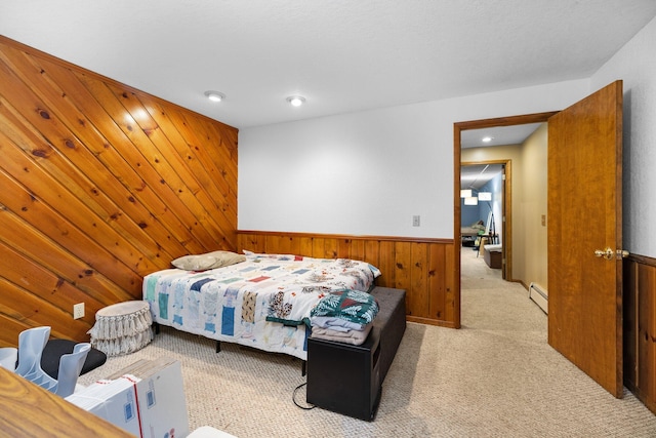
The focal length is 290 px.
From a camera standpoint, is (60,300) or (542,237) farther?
(542,237)

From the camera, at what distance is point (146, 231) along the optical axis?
2.95 meters

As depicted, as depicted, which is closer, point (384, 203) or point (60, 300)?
point (60, 300)

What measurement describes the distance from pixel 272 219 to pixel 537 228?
3748 mm

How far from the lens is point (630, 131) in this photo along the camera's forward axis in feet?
6.66

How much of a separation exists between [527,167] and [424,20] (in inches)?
146

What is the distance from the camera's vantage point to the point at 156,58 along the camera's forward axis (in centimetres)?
228

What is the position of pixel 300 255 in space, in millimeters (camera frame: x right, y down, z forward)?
(-358, 486, 3795)

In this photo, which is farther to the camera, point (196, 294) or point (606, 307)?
point (196, 294)

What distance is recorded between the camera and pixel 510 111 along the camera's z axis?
283 centimetres

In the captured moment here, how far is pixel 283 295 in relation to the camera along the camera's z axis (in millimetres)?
2289

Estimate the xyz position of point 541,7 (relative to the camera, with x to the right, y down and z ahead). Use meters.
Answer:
(1.27, -1.25, 1.71)

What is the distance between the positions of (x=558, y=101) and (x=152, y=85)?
3829mm

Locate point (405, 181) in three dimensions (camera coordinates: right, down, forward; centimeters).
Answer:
(87, -43, 325)

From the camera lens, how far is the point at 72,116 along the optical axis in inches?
94.0

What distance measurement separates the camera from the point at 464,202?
1125cm

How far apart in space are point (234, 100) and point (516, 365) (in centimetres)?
360

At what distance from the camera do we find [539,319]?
324cm

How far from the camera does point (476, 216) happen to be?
12906mm

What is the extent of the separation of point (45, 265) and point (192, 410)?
1628 mm

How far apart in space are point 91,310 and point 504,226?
577 cm

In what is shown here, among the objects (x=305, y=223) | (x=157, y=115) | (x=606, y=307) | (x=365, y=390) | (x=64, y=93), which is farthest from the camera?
(x=305, y=223)

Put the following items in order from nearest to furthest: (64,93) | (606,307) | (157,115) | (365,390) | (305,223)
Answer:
(365,390), (606,307), (64,93), (157,115), (305,223)
